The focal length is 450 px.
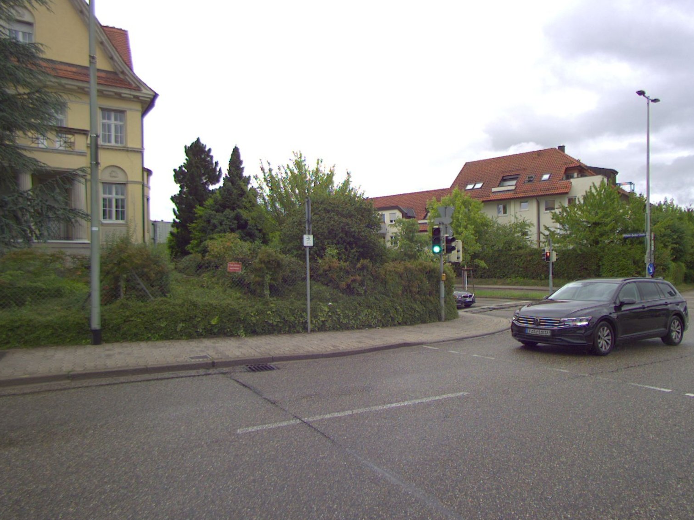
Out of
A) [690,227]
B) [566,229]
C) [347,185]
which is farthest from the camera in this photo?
[690,227]

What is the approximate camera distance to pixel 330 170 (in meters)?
17.2

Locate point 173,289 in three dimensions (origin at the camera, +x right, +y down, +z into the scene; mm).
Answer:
(-4031, 668, 10524)

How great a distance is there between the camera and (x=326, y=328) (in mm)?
10734

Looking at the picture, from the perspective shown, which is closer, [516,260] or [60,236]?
[60,236]

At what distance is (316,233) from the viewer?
1272 centimetres

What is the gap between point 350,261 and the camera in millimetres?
13069

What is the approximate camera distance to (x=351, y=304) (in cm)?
1159

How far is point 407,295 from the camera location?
43.7 ft

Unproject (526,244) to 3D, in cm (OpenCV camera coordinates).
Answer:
(1685, -140, 4206)

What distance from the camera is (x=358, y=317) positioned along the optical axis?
1170 centimetres

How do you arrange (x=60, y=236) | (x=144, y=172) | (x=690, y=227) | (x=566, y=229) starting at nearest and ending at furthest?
1. (x=60, y=236)
2. (x=144, y=172)
3. (x=566, y=229)
4. (x=690, y=227)

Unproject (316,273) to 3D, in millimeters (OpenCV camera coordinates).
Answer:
(-924, 411, 13709)

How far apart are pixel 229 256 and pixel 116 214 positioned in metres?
14.0

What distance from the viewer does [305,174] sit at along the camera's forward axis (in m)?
17.4

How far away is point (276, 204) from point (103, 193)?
28.7 feet

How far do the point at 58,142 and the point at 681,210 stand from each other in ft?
189

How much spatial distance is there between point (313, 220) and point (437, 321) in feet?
15.3

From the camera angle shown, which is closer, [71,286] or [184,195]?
[71,286]

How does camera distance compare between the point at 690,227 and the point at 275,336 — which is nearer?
the point at 275,336

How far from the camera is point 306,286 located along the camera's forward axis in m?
11.8

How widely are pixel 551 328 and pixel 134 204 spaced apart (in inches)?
744

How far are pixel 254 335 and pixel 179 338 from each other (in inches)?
58.6
